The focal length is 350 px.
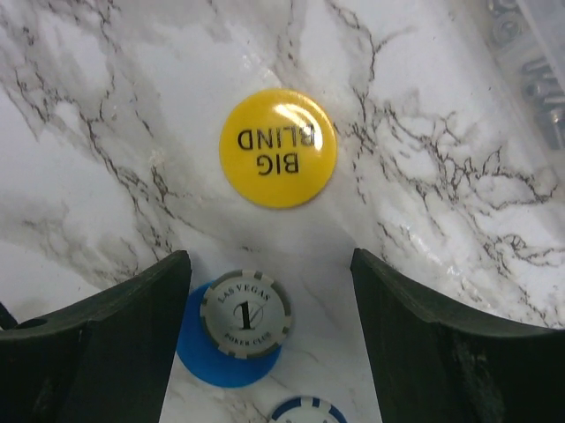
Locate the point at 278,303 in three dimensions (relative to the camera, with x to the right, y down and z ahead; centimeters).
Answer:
(-0.3, 3.9, 15.0)

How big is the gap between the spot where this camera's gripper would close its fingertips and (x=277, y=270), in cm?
1.0

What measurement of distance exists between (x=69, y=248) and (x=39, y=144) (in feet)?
0.166

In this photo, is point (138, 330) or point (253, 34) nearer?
point (138, 330)

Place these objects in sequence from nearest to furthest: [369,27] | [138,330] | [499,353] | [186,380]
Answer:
[499,353] < [138,330] < [369,27] < [186,380]

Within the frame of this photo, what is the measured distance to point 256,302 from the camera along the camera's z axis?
0.150 metres

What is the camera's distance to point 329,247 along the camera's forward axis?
15.3 cm

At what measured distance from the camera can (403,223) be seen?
150 mm

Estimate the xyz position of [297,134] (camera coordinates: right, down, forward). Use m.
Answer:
(0.005, -0.033, 0.145)

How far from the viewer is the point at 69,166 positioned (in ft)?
0.521

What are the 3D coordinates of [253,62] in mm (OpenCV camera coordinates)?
(-13, -65, 148)

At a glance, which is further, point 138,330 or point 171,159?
point 171,159

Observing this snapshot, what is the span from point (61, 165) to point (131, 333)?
105 mm

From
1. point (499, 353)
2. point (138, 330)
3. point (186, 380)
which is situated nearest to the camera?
point (499, 353)

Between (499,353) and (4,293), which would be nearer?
(499,353)

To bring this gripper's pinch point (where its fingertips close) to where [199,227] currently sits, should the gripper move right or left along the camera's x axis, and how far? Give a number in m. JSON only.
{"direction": "left", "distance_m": 0.032}

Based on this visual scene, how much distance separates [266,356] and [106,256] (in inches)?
3.44

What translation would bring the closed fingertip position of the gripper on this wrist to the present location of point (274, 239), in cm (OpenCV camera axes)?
(0.2, -0.8, 0.6)

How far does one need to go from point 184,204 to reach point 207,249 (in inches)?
0.90

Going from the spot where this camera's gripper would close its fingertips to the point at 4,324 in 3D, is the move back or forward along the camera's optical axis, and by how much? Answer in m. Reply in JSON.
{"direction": "forward", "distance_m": 0.019}

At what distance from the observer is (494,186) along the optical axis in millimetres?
145

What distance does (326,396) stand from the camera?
0.523 ft

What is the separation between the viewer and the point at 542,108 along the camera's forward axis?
138mm

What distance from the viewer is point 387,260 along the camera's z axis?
15.2 cm

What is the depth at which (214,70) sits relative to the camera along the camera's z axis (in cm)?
15.0

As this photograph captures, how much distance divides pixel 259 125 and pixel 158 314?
8.3cm

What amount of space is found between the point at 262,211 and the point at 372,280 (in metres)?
0.058
